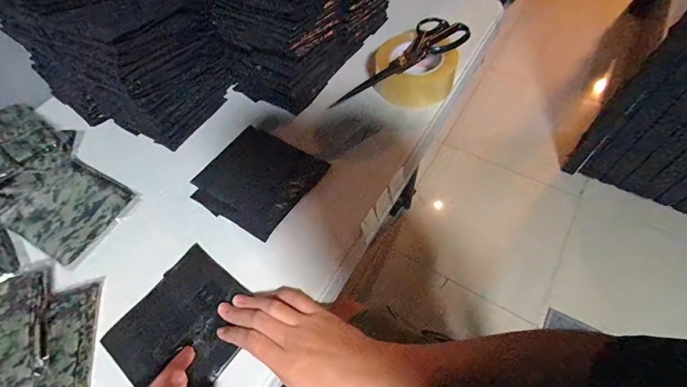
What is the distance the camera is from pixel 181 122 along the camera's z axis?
531 mm

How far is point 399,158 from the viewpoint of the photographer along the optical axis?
1.793 feet

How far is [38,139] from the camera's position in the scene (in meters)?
0.524

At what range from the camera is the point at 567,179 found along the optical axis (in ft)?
4.341

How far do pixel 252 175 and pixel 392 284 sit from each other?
833 mm

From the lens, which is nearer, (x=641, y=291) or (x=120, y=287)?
(x=120, y=287)

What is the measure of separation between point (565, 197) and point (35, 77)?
4.977 ft

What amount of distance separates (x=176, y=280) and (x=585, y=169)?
1.393 metres

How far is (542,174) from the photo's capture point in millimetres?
1328

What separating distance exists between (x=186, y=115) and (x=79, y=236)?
217 millimetres

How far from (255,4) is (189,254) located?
13.05 inches

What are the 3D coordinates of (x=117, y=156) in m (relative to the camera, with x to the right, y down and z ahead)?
(-0.349, -0.058, 0.544)

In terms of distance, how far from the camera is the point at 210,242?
1.512 feet

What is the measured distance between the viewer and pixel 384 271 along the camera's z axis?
3.950 ft

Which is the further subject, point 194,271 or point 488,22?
point 488,22

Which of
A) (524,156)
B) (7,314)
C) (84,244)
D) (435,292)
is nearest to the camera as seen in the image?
(7,314)

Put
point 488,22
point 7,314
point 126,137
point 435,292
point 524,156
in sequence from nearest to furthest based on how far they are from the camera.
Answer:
point 7,314 < point 126,137 < point 488,22 < point 435,292 < point 524,156

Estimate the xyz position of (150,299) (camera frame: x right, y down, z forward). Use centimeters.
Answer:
(-22.4, 12.3, 41.3)

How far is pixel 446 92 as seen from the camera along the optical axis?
0.569m

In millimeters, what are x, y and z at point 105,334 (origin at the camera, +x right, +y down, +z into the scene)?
(-265, 156, 394)

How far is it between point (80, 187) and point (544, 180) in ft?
4.505

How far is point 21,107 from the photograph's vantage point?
0.559m
